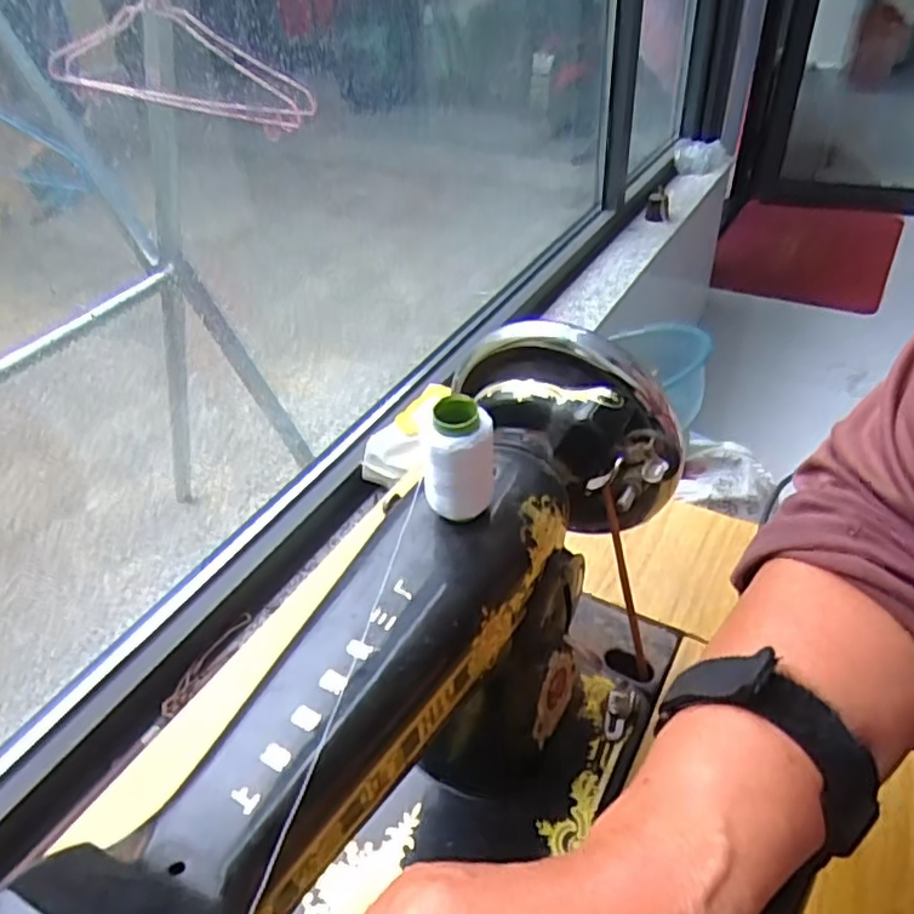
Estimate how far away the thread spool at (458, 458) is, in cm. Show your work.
Endpoints: (459, 394), (458, 522)
Actual size ~ 5.1 cm
Size in the image = sqrt((459 - 458)**2 + (522 - 394)**2) = 128 px
Focal length ~ 700 px
Distance from the camera = focal length * actual size / size in the image = 700 * 5.1 / 128 = 27.9 cm
